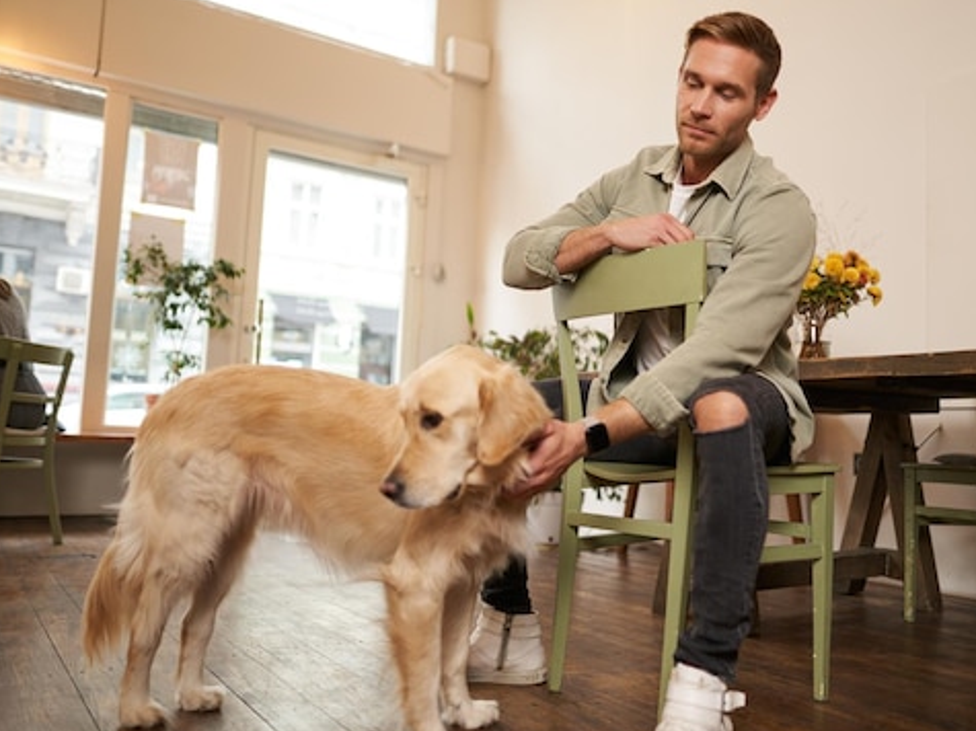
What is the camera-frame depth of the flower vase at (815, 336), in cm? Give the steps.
Edges: (815, 319), (815, 359)
True span across the line of sight ≈ 14.0 cm
Span in the image = 359 - 319 = 40 px
Focal length ≈ 860 px
Distance = focal length * true span / span in the image = 860 * 14.0 / 40 = 301.0 cm
